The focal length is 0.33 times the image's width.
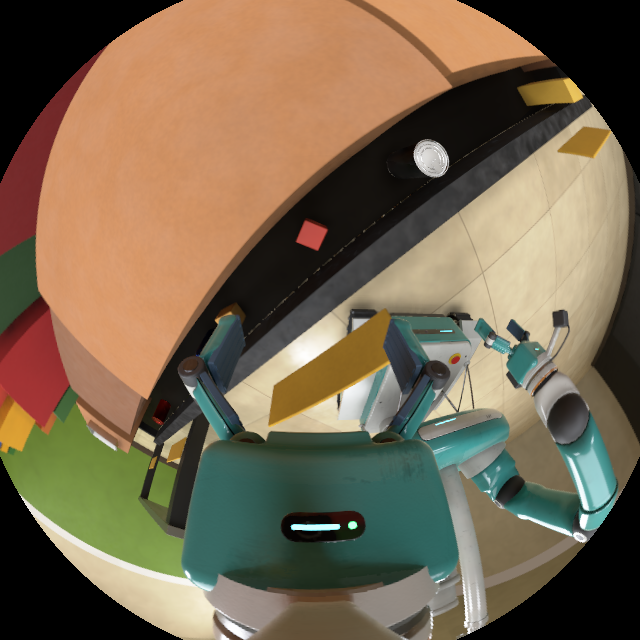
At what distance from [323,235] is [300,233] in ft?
0.154

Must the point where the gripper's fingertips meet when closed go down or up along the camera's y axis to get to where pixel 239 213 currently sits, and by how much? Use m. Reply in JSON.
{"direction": "up", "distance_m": 0.087}

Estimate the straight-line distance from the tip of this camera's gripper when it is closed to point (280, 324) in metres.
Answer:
0.337

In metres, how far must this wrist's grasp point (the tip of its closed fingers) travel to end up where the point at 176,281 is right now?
0.141

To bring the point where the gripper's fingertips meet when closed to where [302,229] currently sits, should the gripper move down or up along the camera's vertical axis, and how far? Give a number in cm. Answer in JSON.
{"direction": "up", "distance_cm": 18.9}

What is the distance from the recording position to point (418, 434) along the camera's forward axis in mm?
372

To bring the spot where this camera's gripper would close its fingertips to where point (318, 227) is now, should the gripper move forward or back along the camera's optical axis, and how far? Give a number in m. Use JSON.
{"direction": "forward", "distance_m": 0.256}

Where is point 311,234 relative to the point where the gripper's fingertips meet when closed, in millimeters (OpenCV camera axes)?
(-14, -181, 264)

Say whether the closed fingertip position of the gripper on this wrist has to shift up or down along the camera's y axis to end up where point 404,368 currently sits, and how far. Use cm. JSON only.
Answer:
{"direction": "down", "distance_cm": 1.9}

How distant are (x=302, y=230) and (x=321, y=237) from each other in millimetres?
41

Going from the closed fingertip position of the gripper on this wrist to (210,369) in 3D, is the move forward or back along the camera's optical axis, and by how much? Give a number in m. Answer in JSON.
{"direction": "back", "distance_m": 0.043}

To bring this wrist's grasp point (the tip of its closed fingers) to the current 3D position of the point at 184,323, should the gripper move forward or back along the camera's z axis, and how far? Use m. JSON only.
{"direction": "forward", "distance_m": 0.053}

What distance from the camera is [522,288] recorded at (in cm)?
66.0

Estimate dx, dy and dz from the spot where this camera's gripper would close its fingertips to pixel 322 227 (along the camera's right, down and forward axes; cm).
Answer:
(0.8, -19.3, 25.7)

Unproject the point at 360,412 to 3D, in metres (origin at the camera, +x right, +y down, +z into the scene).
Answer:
(0.170, 0.387, 0.808)

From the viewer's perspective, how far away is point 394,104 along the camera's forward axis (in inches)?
3.43

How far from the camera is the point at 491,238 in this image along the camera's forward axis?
546 mm

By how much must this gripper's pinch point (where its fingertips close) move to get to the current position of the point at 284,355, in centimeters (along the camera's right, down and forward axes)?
(-13.8, 13.3, 68.0)

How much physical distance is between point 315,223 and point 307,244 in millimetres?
48

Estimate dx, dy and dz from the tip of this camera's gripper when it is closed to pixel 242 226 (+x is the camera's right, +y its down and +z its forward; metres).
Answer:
(-0.056, -0.079, 0.005)
